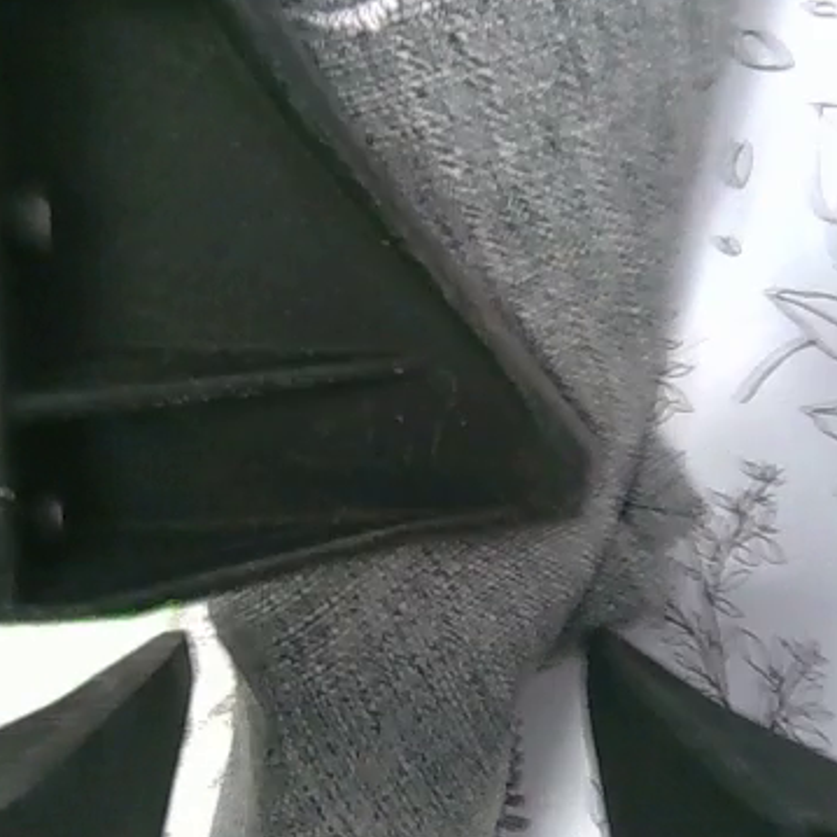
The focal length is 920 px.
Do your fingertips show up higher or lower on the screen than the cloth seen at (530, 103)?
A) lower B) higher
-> A
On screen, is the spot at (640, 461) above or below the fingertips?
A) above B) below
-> A
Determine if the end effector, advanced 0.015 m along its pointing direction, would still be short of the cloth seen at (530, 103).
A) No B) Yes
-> B
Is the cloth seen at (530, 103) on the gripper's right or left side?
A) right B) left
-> A
